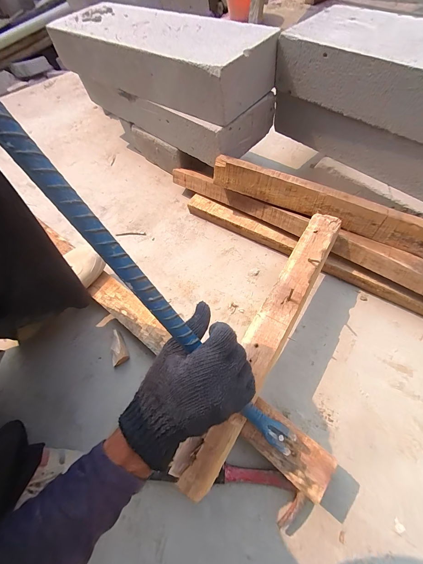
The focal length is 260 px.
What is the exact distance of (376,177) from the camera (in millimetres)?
515

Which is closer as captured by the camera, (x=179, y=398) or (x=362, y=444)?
(x=179, y=398)

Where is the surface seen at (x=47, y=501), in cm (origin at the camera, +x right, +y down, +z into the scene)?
(-13.7, 18.4, 24.1)

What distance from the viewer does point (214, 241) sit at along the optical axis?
621mm

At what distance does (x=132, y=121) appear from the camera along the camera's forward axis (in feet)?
2.462

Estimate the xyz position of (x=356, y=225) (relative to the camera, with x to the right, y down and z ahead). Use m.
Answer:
(0.285, -0.113, 0.475)

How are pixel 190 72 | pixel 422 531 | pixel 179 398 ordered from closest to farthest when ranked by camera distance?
pixel 179 398 < pixel 422 531 < pixel 190 72

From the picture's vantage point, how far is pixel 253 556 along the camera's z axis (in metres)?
0.357

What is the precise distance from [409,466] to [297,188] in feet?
1.589

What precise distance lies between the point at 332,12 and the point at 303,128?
9.88 inches

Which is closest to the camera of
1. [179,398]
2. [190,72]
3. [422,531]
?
[179,398]

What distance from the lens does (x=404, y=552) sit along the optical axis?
33.6 centimetres

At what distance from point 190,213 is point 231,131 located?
0.227m

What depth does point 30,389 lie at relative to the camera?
510mm

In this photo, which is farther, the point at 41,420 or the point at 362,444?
the point at 41,420

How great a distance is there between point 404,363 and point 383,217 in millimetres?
263

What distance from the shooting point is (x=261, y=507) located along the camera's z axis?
0.380 meters

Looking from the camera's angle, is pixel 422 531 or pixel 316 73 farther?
pixel 316 73

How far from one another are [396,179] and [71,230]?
781 millimetres

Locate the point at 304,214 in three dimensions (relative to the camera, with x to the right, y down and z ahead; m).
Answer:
(0.195, -0.143, 0.512)

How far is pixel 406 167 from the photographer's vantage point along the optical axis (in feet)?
1.508

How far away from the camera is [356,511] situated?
0.360 meters

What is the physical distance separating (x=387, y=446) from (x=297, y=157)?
0.742m
